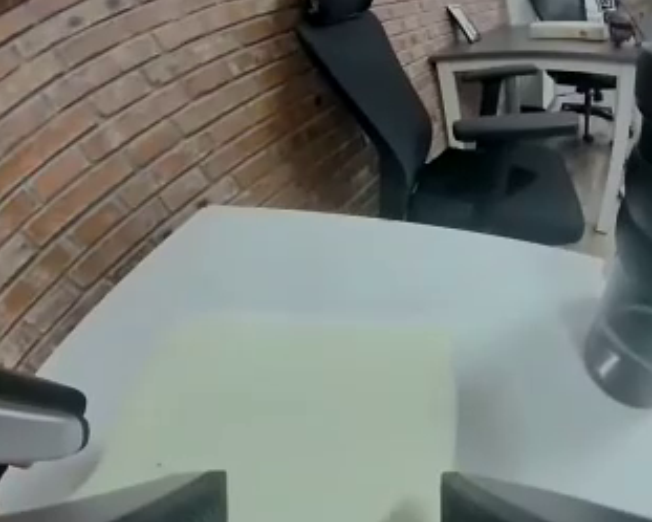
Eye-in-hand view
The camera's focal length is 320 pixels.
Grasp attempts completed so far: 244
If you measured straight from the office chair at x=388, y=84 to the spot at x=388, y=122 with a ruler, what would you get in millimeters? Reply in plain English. Straight line: 160 millimeters.
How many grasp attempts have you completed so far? I have completed 244 grasp attempts so far.
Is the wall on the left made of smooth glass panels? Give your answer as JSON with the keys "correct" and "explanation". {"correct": false, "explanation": "The wall on the left is made of bricks, not glass panels."}
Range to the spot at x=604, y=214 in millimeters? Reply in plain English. About 1118 millimeters from the camera.
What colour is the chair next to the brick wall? The chair next to the brick wall is black.
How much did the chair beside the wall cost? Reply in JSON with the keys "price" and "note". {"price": null, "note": "I can't tell what the chair cost from a photo."}
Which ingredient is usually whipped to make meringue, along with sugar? Egg whites
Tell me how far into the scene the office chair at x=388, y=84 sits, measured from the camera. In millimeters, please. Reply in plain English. Around 868 millimeters.
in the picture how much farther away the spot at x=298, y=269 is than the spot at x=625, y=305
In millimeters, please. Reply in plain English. Depth difference is 243 millimeters.
